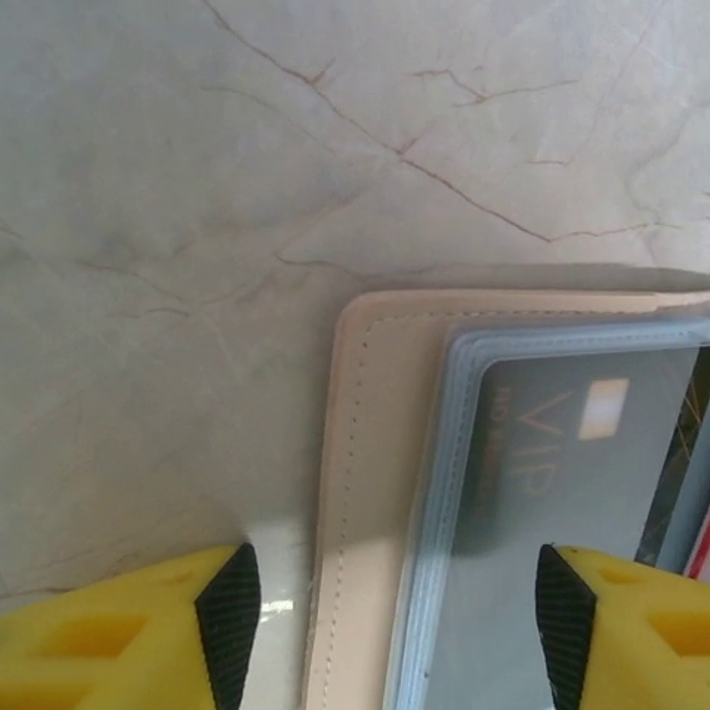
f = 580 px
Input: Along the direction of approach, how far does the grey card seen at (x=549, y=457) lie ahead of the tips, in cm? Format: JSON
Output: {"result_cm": 1.3}
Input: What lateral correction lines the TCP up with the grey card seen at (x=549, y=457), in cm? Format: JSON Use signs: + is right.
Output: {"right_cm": 2.6}
